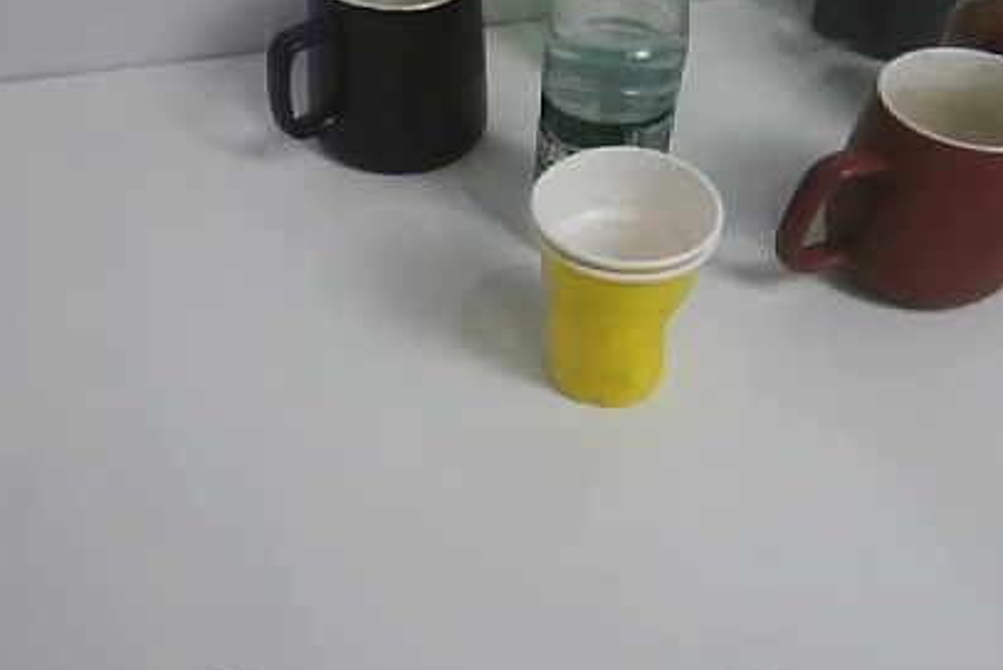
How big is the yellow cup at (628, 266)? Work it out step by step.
True size: about 10.0 cm
Opposite edges: (628, 149), (628, 404)
Size in pixels = 404 - 149 = 255 px
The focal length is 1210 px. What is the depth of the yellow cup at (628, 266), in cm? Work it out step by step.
Distance = focal length * true size / size in pixels = 1210 * 10.0 / 255 = 47.5 cm
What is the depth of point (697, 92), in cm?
66.0
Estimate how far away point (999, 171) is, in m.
0.484
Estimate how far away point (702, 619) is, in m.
0.419
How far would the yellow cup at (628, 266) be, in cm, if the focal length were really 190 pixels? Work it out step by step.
Distance = focal length * true size / size in pixels = 190 * 10.0 / 255 = 7.5 cm
